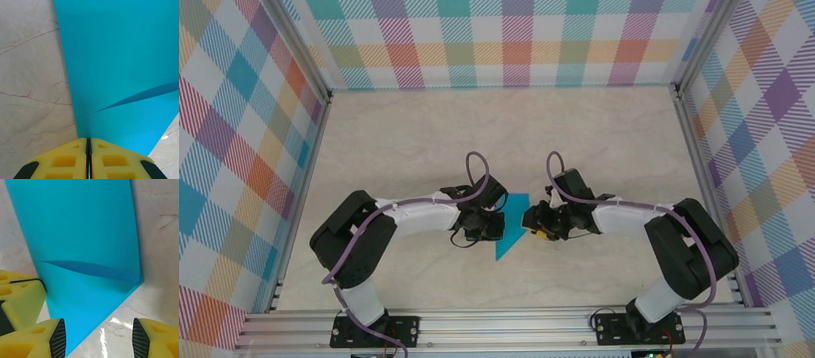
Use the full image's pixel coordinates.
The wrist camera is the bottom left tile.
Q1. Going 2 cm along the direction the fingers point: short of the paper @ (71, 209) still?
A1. yes

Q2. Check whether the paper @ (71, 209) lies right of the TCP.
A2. no

